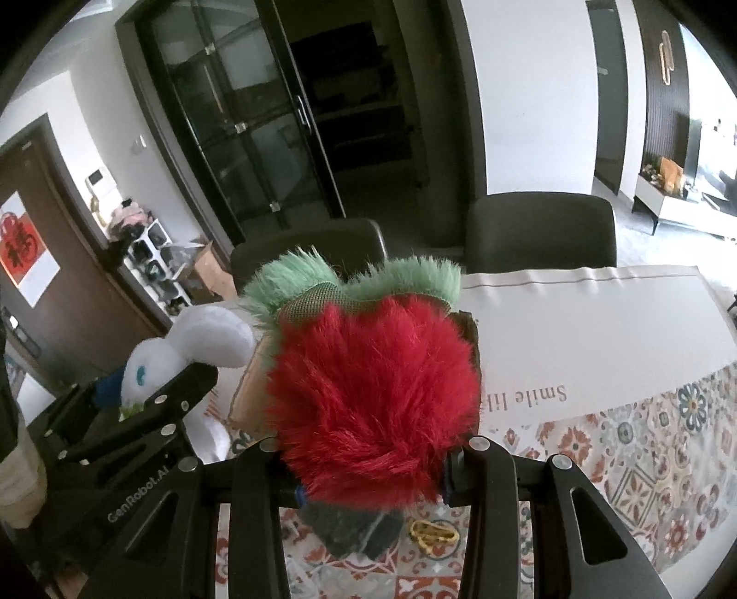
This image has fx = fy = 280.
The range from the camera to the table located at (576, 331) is 382 mm.
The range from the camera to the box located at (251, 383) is 288 mm.
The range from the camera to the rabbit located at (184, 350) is 127 mm.
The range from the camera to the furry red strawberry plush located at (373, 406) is 73 mm.
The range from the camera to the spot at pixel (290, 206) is 1453 mm.
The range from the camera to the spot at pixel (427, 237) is 1690 mm.
